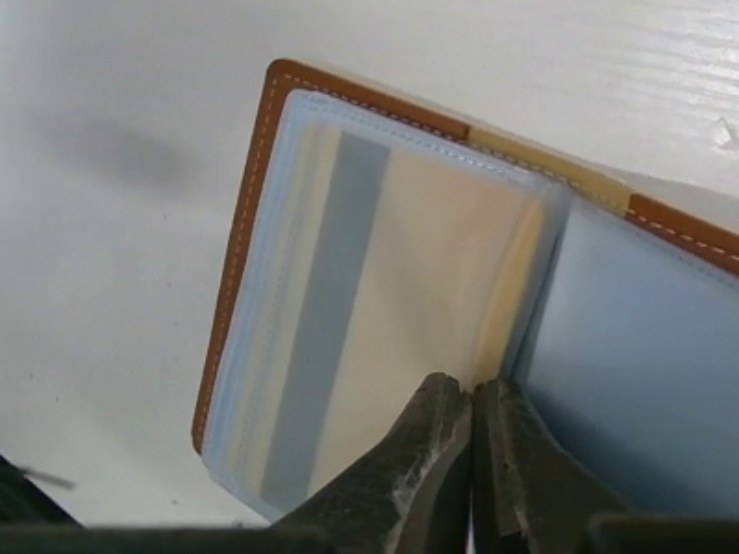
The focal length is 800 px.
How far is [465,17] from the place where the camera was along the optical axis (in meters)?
0.163

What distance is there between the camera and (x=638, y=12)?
13.7 centimetres

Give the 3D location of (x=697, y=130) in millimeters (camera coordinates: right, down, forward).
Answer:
(55, -25, 129)

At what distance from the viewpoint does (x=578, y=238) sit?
0.445ft

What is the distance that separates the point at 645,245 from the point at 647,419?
0.095 feet

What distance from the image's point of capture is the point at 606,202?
138mm

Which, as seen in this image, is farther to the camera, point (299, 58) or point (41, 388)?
point (41, 388)

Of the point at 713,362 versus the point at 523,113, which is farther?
the point at 523,113

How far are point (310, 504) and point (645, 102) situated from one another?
0.091 metres

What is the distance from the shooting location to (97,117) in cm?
26.2

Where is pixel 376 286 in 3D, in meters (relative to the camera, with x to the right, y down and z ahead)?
(0.002, 0.002, 0.164)

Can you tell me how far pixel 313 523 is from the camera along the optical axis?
82mm

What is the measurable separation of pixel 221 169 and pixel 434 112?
0.074 metres

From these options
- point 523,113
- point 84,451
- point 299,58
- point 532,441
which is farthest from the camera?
point 84,451

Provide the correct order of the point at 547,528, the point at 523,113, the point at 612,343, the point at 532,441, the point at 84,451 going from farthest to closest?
the point at 84,451
the point at 523,113
the point at 612,343
the point at 532,441
the point at 547,528

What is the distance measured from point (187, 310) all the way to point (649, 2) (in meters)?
0.148

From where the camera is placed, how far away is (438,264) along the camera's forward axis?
15.3 centimetres

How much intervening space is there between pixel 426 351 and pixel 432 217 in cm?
2.6

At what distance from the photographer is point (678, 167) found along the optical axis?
132 millimetres

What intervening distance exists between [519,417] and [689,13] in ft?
0.243

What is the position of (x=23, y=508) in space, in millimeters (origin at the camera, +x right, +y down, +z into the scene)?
(-120, 82, 298)

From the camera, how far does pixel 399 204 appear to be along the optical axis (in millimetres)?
160

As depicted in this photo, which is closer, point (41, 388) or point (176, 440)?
point (176, 440)
